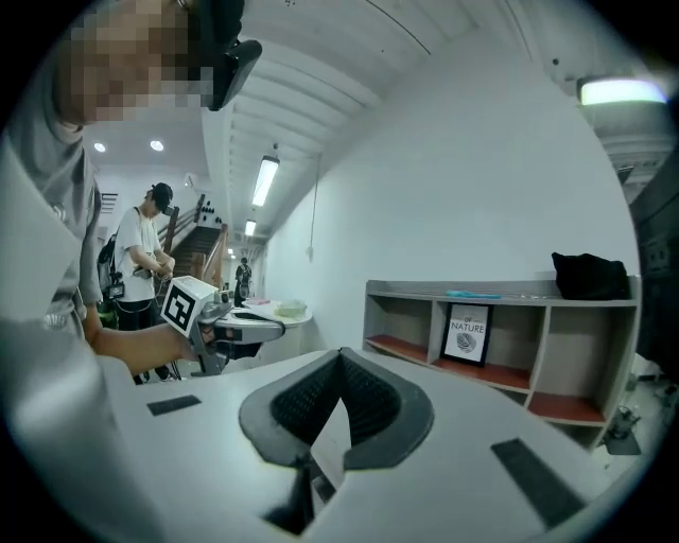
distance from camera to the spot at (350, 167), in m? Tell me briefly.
About 1.17 m from the camera.
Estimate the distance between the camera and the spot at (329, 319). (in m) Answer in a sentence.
It's roughly 1.20 m from the lens.
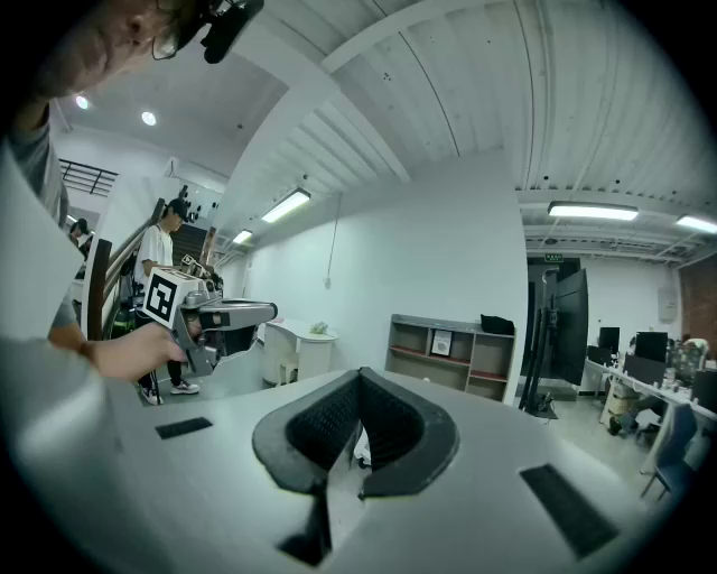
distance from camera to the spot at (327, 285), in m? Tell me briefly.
About 2.06 m from the camera.
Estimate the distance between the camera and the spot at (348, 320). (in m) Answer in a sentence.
It's roughly 1.77 m from the lens.
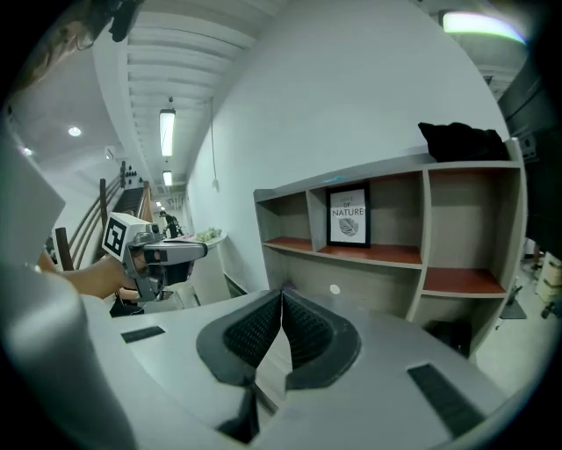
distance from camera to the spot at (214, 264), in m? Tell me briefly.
About 1.02 m from the camera.
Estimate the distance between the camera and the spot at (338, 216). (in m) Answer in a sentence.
It's roughly 0.45 m from the lens.
